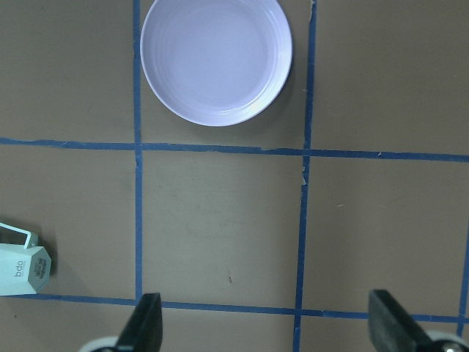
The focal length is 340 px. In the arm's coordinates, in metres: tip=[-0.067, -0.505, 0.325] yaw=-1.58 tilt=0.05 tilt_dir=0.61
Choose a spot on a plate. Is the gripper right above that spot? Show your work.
Plate: pixel (215, 56)
Going straight down, the gripper lands at: (254, 200)
Gap right in the picture: about -0.050 m
Gap up in the picture: about 0.203 m
Picture right, in the arm's axes = (cos(yaw), sin(yaw)) = (cos(-1.58), sin(-1.58)) = (-0.009, -1.000)
Picture up, in the arm's axes = (-sin(yaw), cos(yaw)) = (1.000, -0.009)
Move = gap right * picture right + gap up * picture up = -0.050 * (-0.009, -1.000) + 0.203 * (1.000, -0.009) = (0.203, 0.048) m
New position = tip + move = (-0.067, -0.505) + (0.203, 0.048) = (0.136, -0.457) m
Length of the move = sqrt(0.203^2 + 0.048^2) = 0.209 m
Lined up (within 0.02 m)? 0.209 >= 0.02, so no
